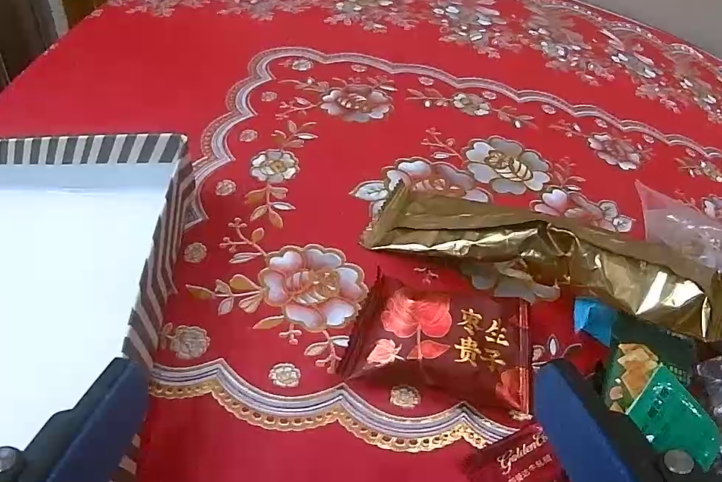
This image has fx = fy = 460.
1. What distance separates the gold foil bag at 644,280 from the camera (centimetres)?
about 15.9 cm
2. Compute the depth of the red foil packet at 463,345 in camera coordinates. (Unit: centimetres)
about 17.2 cm
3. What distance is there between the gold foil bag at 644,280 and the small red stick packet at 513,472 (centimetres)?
about 9.5 cm
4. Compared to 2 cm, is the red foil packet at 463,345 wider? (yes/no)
yes
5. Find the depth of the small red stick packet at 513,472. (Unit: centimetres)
about 15.4 cm
